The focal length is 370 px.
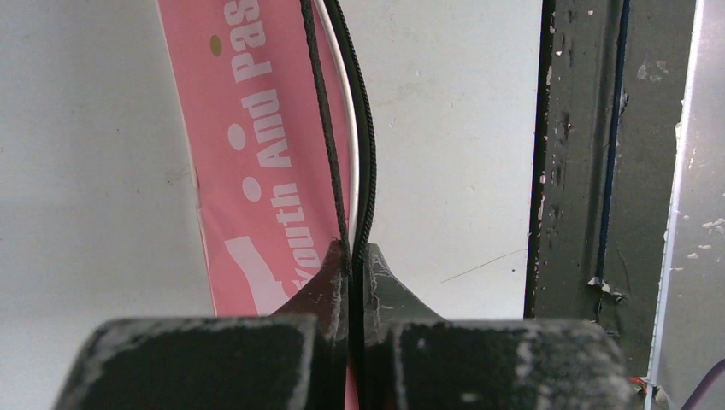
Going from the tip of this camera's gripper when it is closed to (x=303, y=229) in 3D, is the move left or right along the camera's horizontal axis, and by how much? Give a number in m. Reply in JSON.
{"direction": "left", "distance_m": 0.026}

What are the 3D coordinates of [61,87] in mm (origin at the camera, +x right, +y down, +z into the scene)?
(-193, -75, 231)

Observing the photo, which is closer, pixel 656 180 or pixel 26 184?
pixel 26 184

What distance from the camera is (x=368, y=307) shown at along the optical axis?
0.084 meters

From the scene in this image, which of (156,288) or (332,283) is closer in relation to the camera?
(332,283)

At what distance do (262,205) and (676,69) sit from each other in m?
0.335

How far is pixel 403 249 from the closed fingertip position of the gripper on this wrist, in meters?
0.138

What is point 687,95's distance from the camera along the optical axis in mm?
295

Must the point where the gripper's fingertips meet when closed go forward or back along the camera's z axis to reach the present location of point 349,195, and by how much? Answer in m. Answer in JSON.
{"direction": "back", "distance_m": 0.027}

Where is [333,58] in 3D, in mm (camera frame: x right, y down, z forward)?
(-11, -49, 122)

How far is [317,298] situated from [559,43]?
11.23 inches

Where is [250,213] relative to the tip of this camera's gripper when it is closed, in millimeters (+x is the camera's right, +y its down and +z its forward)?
(-61, -14, 52)

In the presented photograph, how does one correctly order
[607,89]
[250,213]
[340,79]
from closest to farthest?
[340,79] → [250,213] → [607,89]

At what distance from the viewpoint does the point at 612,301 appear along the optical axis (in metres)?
0.312

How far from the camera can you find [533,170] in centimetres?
28.9

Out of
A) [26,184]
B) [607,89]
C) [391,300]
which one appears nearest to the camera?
[391,300]

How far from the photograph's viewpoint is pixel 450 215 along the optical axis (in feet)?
0.932

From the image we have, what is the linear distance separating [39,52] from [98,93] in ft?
0.127

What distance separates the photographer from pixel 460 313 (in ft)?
0.978

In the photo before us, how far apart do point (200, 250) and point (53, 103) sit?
0.426 ft

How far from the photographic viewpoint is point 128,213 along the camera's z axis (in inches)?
9.76

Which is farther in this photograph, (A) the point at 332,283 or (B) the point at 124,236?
(B) the point at 124,236

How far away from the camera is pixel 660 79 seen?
28.8cm

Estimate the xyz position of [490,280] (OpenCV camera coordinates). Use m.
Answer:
(0.102, 0.061, 0.298)

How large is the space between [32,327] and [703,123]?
531 mm

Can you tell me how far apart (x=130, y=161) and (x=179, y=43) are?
8.5 cm

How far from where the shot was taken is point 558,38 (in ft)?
0.902
